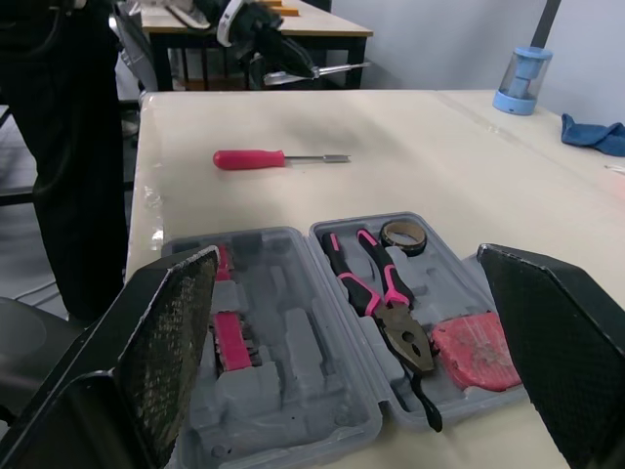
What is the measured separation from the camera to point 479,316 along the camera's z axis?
28.1 centimetres

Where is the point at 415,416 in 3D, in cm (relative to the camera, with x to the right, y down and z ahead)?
(6.0, 10.6, 21.8)

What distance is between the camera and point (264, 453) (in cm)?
19.9

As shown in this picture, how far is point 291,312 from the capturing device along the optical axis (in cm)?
28.2

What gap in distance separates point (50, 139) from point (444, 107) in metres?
0.85

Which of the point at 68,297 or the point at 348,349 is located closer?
the point at 348,349

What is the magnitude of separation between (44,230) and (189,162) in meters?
0.69

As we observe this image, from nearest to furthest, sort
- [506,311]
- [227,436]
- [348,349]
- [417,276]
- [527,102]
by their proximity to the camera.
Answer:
[506,311], [227,436], [348,349], [417,276], [527,102]

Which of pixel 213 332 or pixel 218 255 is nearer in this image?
pixel 218 255

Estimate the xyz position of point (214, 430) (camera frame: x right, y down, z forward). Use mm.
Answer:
(-54, 110, 211)

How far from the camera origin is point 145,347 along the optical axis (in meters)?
0.06

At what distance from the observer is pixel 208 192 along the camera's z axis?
431 millimetres

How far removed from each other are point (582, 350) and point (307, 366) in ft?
0.65

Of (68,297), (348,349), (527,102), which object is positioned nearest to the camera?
(348,349)

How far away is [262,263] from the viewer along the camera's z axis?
1.077 feet

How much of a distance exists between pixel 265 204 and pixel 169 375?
35.9 centimetres

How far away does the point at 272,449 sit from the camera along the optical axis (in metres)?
0.20

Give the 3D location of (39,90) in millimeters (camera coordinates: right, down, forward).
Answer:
(-550, -291, 764)

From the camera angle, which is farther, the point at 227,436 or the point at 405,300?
the point at 405,300

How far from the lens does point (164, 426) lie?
0.216ft

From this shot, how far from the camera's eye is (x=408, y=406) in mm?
230

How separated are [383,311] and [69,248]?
0.95m

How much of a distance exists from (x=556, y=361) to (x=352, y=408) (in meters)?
0.18
